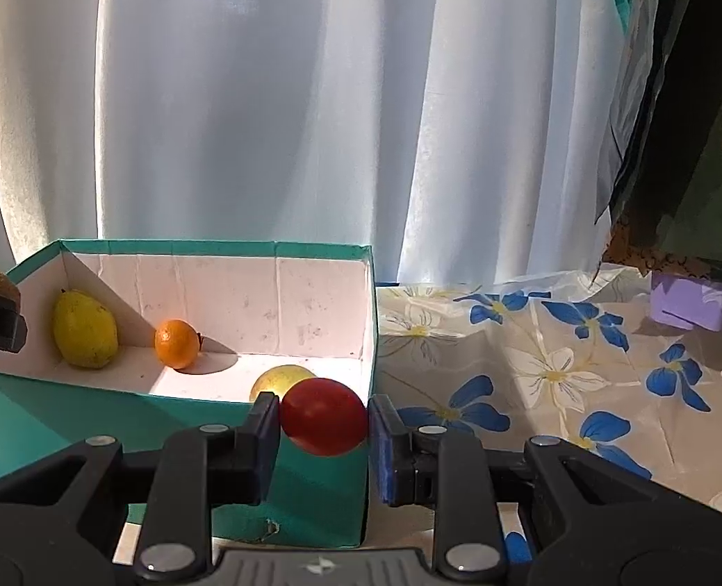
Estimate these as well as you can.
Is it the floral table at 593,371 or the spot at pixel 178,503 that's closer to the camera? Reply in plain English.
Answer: The spot at pixel 178,503, it seems.
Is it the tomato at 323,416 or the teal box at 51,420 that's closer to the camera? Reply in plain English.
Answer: The tomato, it seems.
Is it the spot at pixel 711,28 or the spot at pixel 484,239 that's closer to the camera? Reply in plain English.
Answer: The spot at pixel 711,28, it seems.
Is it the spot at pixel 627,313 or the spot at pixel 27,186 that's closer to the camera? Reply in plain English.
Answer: The spot at pixel 27,186, it seems.
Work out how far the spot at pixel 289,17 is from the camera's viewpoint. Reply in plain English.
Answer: Around 46.1 cm.
